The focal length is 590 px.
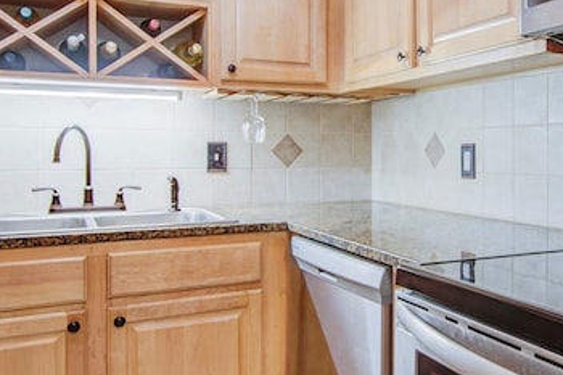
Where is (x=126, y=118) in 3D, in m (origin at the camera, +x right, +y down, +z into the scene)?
(-0.56, -0.26, 2.27)

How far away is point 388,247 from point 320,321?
0.41 m

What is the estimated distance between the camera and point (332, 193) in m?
2.55

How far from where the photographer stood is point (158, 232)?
71.5 inches

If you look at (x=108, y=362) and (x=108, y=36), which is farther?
(x=108, y=36)

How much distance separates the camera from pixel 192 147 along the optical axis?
2.36 m

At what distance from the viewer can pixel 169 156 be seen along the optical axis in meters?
2.34

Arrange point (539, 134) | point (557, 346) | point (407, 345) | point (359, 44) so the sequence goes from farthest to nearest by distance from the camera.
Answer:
point (359, 44), point (539, 134), point (407, 345), point (557, 346)

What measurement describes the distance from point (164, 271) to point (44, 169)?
0.69 m

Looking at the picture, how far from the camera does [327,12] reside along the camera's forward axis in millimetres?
2187

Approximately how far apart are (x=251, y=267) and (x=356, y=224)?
36 cm

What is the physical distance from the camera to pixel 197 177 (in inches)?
93.6

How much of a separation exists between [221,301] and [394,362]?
0.76m

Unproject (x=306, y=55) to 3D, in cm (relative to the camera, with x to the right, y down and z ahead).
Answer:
(9, -49, 218)

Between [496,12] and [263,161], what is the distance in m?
1.31

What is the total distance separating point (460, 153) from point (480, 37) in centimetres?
64

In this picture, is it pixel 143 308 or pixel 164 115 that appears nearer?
pixel 143 308

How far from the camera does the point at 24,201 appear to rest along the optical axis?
221cm

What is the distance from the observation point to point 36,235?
1.73 m

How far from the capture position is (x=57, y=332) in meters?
1.76

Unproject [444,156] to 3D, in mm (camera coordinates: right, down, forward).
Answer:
(592, -109, 2072)

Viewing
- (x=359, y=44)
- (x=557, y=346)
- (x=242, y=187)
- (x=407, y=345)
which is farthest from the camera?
(x=242, y=187)

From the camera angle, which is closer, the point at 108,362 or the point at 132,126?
the point at 108,362
